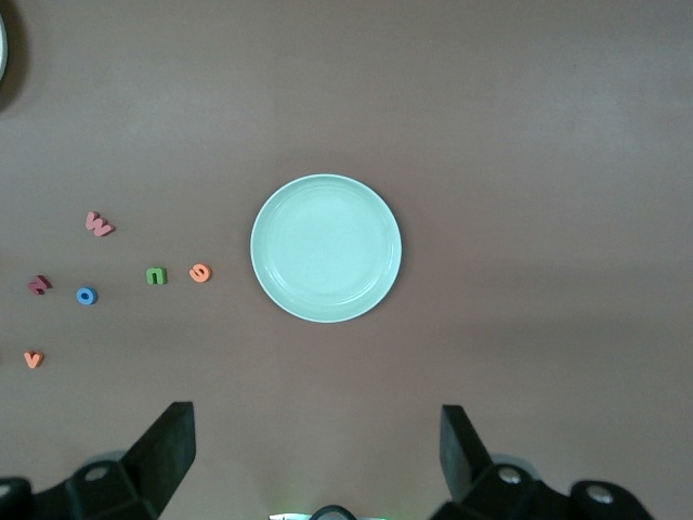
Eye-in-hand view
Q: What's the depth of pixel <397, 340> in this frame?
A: About 59.9 centimetres.
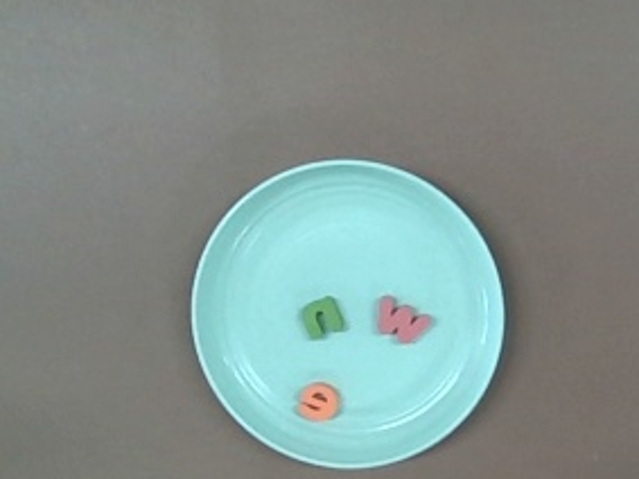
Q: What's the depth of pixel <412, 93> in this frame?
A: About 56.3 centimetres.
